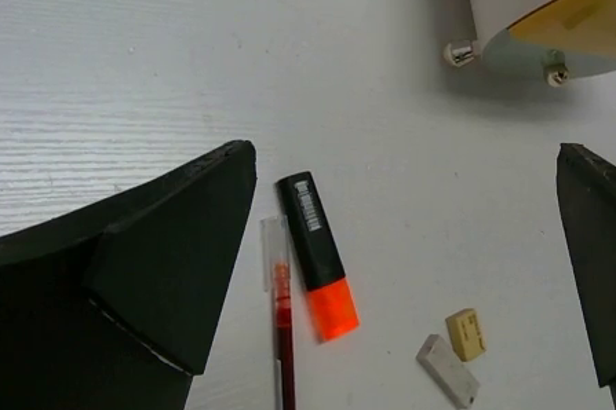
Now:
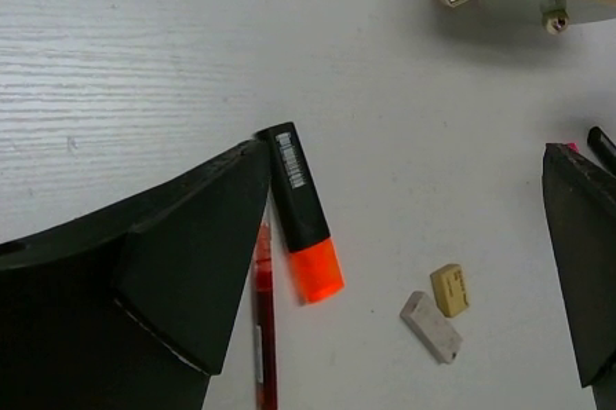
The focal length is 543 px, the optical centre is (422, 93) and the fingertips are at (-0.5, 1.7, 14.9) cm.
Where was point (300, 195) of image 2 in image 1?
[316, 237]
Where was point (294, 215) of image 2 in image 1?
[311, 256]
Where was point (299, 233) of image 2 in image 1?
[316, 273]
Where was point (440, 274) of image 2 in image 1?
[455, 318]
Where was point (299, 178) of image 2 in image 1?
[316, 222]
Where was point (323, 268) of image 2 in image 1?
[338, 307]
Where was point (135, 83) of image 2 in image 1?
[172, 138]
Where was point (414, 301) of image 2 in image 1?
[429, 344]
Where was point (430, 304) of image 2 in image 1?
[446, 347]
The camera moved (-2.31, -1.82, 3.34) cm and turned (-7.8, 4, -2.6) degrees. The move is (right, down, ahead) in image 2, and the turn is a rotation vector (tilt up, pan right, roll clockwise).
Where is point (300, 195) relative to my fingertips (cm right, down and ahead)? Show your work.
Match in image 1: (316, 237)
Lens distortion: small
Corrected for the turn = (316, 237) rotated by (7.8, -4, 2.6) degrees = (275, 156)
Disparity in y = 156 - 195 = -39 px
Pixels from centre = 156 - 93 = 63 px
Depth = (focal length * move down - pixels from centre * move ahead) / disparity = (543 * (-1.82) - 63 * 3.34) / (-39) = (-988.26 - 210.42) / (-39) = -1198.68 / (-39) = 30.7 cm
Right of the camera = (x - centre x) * depth / focal length = (300 - 422) * 30.7 / 543 = -6.9 cm
Down from the camera = (y - centre y) * depth / focal length = (195 - 93) * 30.7 / 543 = 5.8 cm
From the fingertips = (right, down, depth) - fingertips = (-6.9, 5.8, 30.7) - (-0.5, 1.7, 14.9) = (-6.4, 4.1, 15.8) cm
Between the fingers? no
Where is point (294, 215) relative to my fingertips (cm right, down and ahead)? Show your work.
Match in image 1: (311, 256)
Lens distortion: small
Corrected for the turn = (311, 256) rotated by (7.8, -4, 2.6) degrees = (269, 174)
Disparity in y = 174 - 215 = -41 px
Pixels from centre = 174 - 93 = 81 px
Depth = (focal length * move down - pixels from centre * move ahead) / disparity = (543 * (-1.82) - 81 * 3.34) / (-41) = (-988.26 - 270.54) / (-41) = -1258.8 / (-41) = 30.7 cm
Right of the camera = (x - centre x) * depth / focal length = (294 - 422) * 30.7 / 543 = -7.2 cm
Down from the camera = (y - centre y) * depth / focal length = (215 - 93) * 30.7 / 543 = 6.9 cm
From the fingertips = (right, down, depth) - fingertips = (-7.2, 6.9, 30.7) - (-0.5, 1.7, 14.9) = (-6.7, 5.2, 15.8) cm
Between the fingers? no
